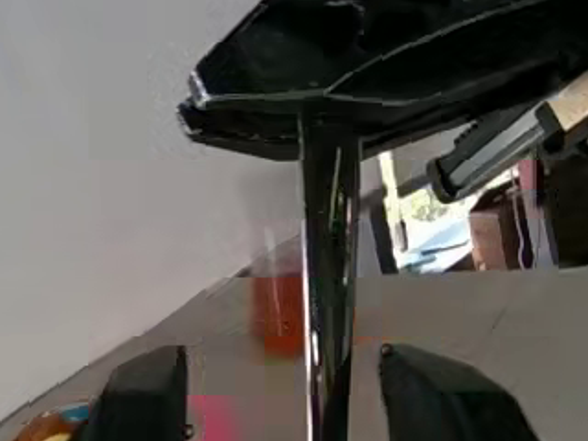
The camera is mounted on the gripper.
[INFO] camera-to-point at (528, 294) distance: 0.645 m
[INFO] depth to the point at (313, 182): 0.104 m
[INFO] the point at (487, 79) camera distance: 0.110 m
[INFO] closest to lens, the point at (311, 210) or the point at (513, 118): the point at (311, 210)
